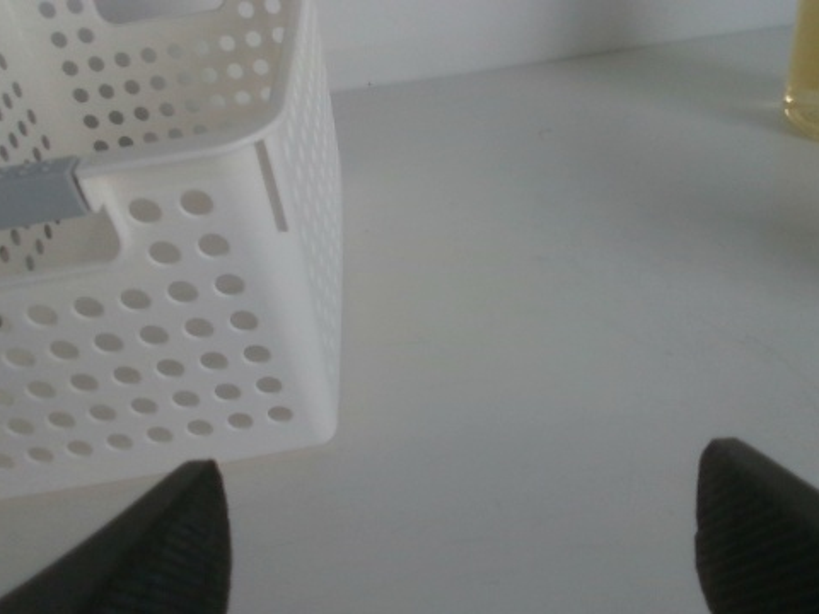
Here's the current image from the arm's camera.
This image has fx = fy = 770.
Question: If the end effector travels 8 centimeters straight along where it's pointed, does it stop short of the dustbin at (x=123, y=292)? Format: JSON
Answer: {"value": true}

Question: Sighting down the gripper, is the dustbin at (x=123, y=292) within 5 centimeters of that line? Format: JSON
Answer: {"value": false}

